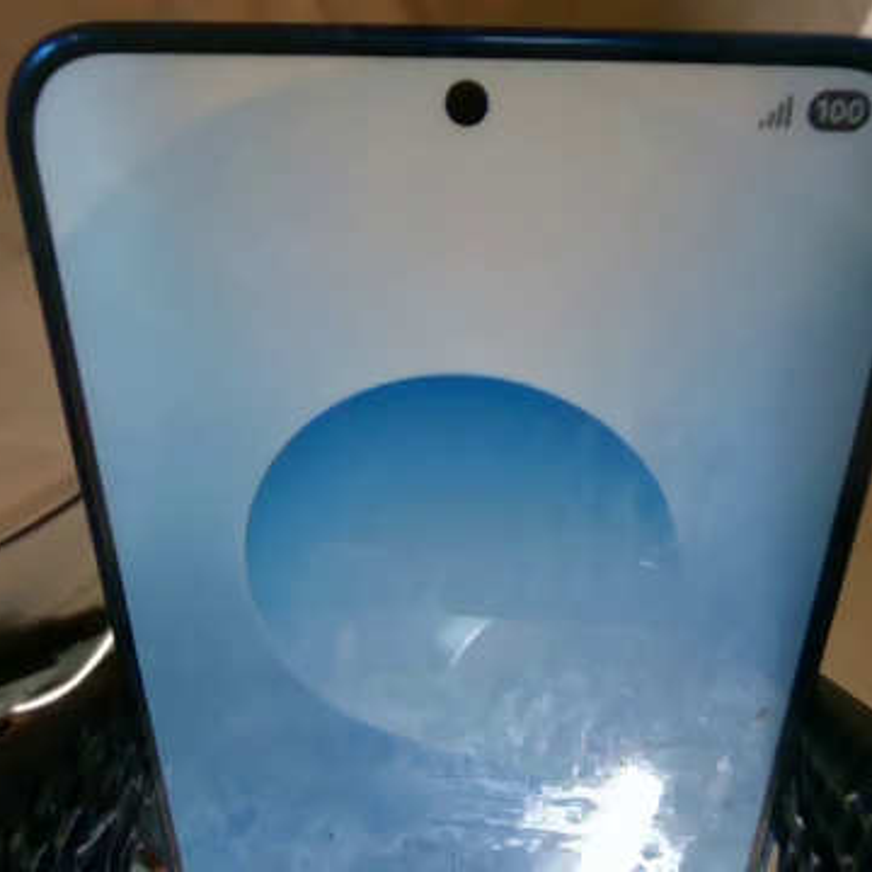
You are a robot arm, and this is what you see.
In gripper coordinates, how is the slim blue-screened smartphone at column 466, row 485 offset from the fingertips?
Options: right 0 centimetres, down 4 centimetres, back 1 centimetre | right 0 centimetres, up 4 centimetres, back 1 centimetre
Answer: right 0 centimetres, up 4 centimetres, back 1 centimetre
